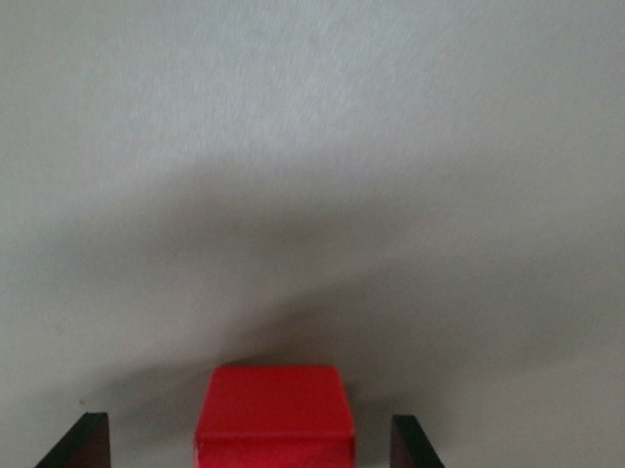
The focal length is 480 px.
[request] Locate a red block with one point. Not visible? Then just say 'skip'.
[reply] x=274, y=450
